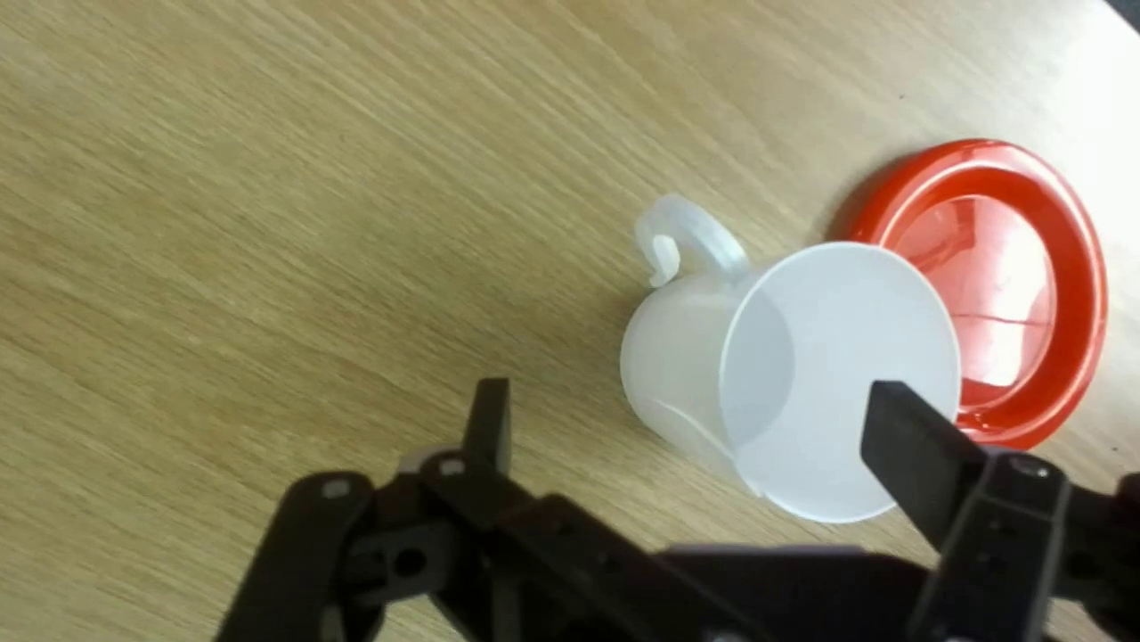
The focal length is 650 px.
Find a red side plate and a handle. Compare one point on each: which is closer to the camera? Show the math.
Red side plate: pixel (975, 210), depth ≈ 27.1 cm
Handle: pixel (674, 224), depth ≈ 16.8 cm
Comparison: 16.8 < 27.1
Answer: handle
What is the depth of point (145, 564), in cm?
19.9
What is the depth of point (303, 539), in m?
0.095
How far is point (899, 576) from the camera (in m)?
0.091
